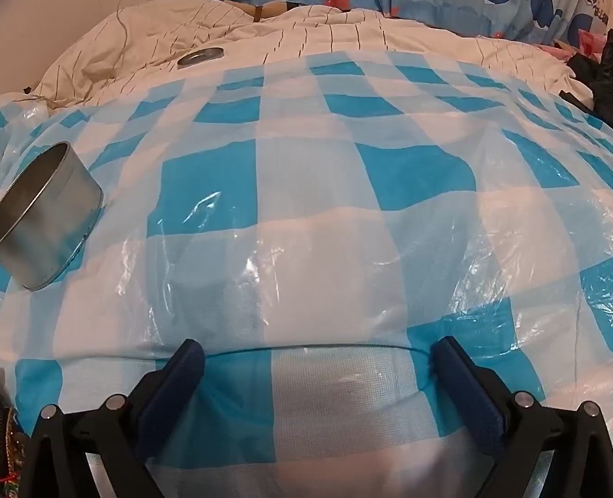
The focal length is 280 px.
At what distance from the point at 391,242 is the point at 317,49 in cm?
49.0

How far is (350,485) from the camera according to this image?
0.210 feet

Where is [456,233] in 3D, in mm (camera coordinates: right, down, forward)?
(64, -8, 108)

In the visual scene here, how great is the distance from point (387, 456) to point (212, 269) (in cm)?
9.0

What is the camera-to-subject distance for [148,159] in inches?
7.26

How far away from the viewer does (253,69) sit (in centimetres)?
32.4

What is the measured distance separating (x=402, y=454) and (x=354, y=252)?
7.5cm

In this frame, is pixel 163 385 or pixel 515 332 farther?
pixel 515 332

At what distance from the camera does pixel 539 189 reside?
11.9cm

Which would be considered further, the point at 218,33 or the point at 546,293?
the point at 218,33

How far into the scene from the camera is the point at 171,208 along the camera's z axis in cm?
11.8

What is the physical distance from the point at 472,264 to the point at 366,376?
64 mm

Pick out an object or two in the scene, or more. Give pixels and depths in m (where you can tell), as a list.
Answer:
- checked sheet (318, 178): 0.132 m
- duvet (341, 32): 0.469 m
- tin (42, 217)

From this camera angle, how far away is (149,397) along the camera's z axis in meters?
0.063

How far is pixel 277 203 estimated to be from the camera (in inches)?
4.68

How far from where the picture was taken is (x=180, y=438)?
75mm

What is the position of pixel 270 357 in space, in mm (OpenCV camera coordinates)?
(-13, 38, 94)

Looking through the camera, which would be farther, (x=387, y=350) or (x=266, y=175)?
(x=266, y=175)
